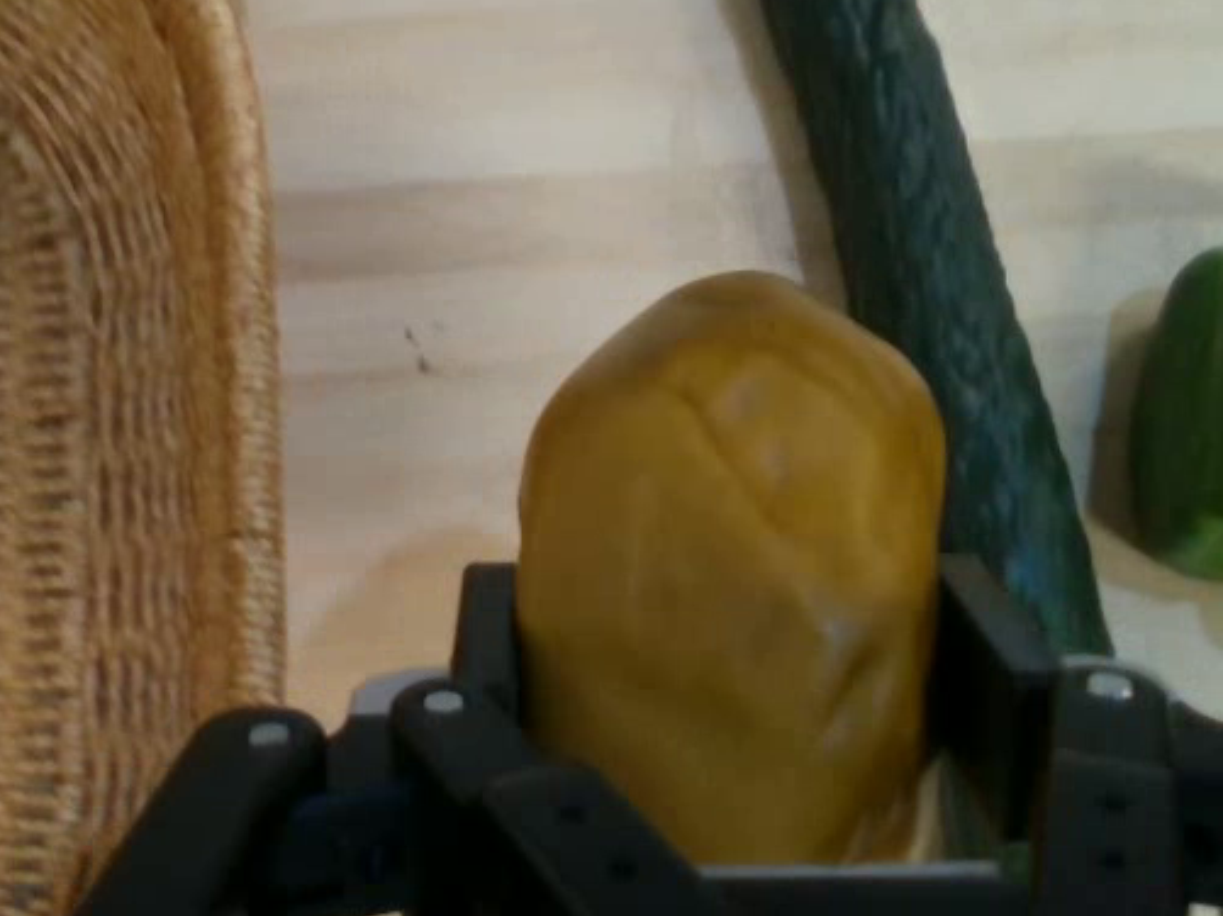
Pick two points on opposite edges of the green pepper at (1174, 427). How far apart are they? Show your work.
Physical size: about 6.9 cm
Edge pixels: (1174, 278), (1174, 571)
Apparent size = 571 - 278 = 293 px
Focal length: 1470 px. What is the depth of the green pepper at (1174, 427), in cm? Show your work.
Distance = focal length * physical size / apparent size = 1470 * 6.9 / 293 = 34.6 cm
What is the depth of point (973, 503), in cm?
31.7
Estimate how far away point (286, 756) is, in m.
0.130
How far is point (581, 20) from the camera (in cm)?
39.1
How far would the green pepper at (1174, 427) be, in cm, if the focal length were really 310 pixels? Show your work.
Distance = focal length * physical size / apparent size = 310 * 6.9 / 293 = 7.3 cm
